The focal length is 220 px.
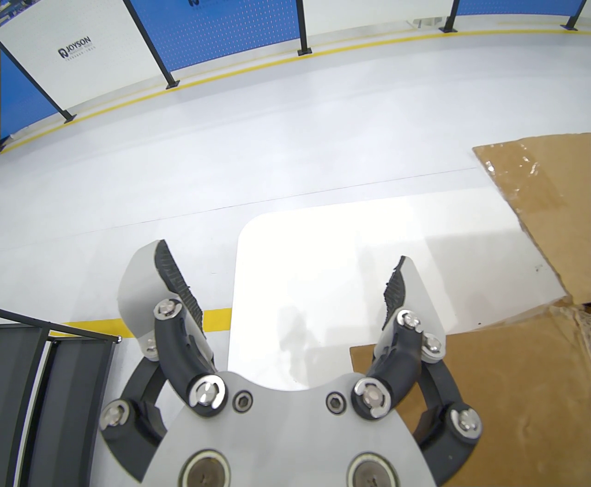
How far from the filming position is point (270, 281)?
301mm

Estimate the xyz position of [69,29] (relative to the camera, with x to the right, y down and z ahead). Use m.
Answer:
(-2.064, -2.089, 1.763)

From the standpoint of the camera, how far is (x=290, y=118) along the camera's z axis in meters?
1.653

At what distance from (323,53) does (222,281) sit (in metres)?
2.465

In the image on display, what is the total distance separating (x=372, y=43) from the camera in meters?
2.086

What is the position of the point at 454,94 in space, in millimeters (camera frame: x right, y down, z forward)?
(1235, -1144, 1528)

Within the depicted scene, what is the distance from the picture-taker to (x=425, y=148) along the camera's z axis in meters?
1.306

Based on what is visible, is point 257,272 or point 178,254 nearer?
point 257,272

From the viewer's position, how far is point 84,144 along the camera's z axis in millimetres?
2020

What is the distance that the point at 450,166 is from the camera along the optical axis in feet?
3.972

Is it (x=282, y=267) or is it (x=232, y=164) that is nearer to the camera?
(x=282, y=267)

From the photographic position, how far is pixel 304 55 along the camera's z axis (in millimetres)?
2161

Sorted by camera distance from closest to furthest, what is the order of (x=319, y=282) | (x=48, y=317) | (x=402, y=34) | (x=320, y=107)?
1. (x=319, y=282)
2. (x=48, y=317)
3. (x=320, y=107)
4. (x=402, y=34)

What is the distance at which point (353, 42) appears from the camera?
2.123 m

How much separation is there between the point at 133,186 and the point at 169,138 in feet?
1.771

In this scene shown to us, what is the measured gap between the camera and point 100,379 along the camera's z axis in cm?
92.5

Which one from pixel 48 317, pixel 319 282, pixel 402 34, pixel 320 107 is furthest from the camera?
pixel 402 34

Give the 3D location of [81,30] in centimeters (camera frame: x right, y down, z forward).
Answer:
(-194.4, -207.8, 179.3)

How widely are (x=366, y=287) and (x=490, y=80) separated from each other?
2.402 metres

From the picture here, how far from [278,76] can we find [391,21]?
1.241 metres

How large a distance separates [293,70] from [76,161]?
86.01 inches

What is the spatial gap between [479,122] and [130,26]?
304.2 centimetres

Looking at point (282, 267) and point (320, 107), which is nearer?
point (282, 267)
